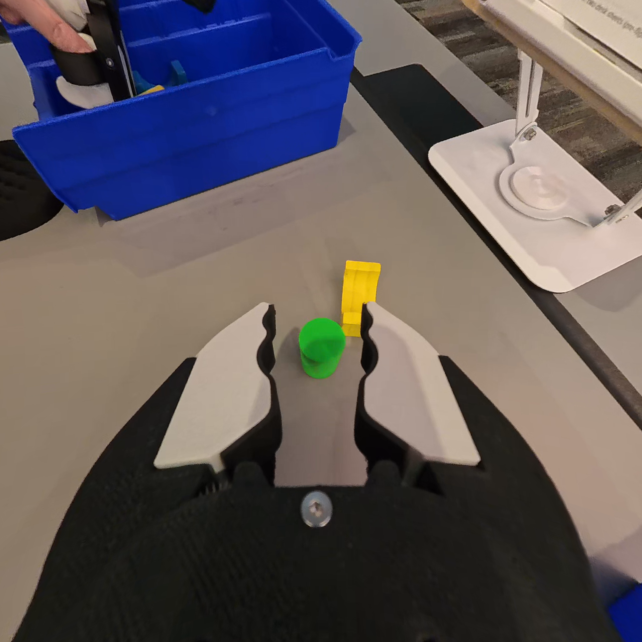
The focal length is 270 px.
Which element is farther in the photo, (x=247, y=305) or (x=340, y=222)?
(x=340, y=222)

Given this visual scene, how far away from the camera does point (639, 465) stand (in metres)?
0.209

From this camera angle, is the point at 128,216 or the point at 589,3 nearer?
the point at 589,3

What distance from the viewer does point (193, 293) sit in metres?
0.253

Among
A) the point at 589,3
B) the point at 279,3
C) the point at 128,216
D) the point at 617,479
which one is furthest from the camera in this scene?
the point at 279,3

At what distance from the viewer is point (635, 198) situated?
0.227 meters

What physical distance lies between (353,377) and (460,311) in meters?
0.122

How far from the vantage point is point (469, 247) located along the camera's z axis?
11.13 inches

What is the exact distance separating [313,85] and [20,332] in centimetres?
34.2

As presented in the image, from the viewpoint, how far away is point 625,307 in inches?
10.30

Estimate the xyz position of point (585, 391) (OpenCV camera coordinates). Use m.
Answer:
(0.226, 0.060, 0.230)

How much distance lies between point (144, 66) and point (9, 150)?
0.179 meters

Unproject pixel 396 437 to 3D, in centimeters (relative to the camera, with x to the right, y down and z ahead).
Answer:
(1.9, 2.9, 6.7)

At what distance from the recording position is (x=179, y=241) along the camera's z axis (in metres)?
0.275

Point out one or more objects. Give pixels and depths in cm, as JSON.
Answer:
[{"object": "yellow arch block", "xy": [359, 292], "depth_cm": 24.6}, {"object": "blue bin", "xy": [194, 145], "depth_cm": 24.9}, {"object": "green cylinder", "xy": [321, 347], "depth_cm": 17.1}, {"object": "white stand", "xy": [538, 194], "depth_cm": 29.7}]

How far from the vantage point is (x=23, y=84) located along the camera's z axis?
14.17 inches

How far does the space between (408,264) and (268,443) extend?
0.242m

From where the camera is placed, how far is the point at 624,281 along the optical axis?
0.272 metres
